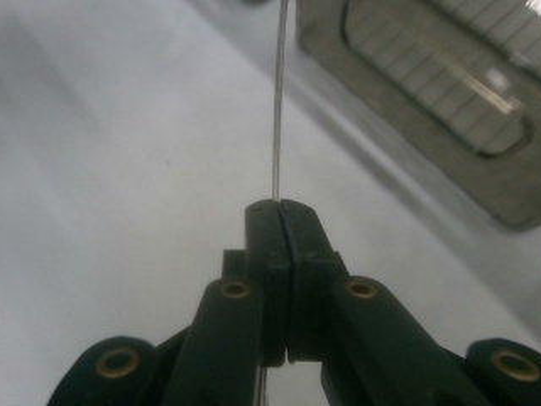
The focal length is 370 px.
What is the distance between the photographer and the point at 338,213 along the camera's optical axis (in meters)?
0.182

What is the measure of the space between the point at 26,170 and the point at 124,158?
0.187ft

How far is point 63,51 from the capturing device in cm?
21.4

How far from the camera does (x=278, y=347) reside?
8.1 centimetres

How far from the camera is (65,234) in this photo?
0.184 m

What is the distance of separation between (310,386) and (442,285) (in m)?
0.074

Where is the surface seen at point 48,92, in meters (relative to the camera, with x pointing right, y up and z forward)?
(-0.131, 0.066, 0.207)

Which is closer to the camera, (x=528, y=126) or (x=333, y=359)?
(x=333, y=359)

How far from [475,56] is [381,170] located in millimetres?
74

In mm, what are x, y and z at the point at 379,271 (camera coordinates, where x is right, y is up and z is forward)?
(50, -32, 174)

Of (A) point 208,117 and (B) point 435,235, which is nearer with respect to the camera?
(B) point 435,235

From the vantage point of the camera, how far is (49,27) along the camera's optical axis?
0.219m

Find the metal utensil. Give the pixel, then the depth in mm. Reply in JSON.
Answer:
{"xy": [276, 102], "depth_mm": 196}

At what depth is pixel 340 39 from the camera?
17.0cm

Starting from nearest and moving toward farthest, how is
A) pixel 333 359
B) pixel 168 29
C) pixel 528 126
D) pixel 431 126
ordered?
pixel 333 359, pixel 528 126, pixel 431 126, pixel 168 29

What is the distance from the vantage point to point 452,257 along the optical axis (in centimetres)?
17.4

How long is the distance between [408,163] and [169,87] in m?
0.134

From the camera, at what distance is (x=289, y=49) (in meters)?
0.207
